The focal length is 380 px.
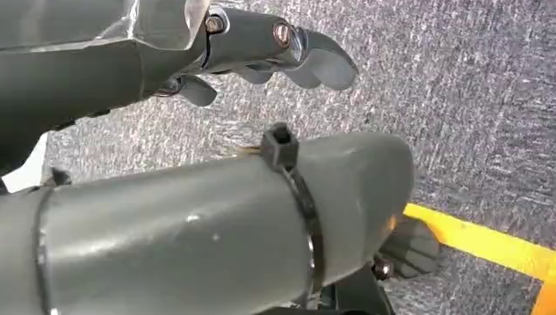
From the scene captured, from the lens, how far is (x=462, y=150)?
0.55 meters

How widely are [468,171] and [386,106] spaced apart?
152 millimetres

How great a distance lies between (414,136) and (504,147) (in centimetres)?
11.9

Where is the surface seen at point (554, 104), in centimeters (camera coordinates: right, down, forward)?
(35.6, -6.8, 49.7)

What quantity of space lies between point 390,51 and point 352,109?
10.4 centimetres

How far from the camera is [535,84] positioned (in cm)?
50.6

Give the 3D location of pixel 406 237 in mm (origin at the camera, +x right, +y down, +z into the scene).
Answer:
(193, 121, 570)

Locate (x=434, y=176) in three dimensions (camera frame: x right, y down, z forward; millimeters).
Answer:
(231, 29, 563)

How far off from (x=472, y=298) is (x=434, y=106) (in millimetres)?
283

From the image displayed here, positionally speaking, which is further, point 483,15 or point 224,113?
point 224,113

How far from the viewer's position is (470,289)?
540 millimetres

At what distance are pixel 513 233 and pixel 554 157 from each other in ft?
0.37

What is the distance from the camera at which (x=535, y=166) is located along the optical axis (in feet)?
1.66

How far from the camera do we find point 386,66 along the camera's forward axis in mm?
597

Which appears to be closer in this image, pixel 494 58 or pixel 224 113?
pixel 494 58

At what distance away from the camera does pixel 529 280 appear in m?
0.51

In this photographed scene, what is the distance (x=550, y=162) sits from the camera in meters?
0.50

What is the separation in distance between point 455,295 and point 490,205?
14.1 centimetres

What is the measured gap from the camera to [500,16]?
0.53m

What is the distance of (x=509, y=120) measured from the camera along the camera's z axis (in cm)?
51.9
